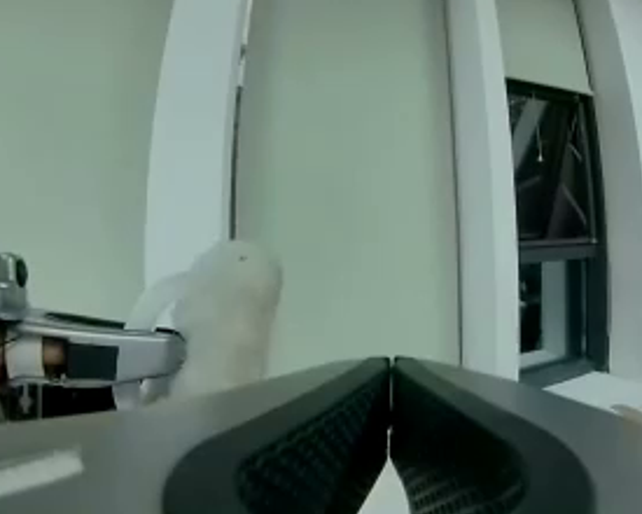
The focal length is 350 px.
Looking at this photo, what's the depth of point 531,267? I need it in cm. Roughly 165.6 centimetres
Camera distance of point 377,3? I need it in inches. Roughly 45.2 inches
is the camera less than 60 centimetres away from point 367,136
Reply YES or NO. NO
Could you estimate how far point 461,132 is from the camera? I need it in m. Roughly 1.169 metres
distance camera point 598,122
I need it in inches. Roughly 51.3 inches
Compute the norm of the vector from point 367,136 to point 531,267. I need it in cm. Roughly 116.9 centimetres
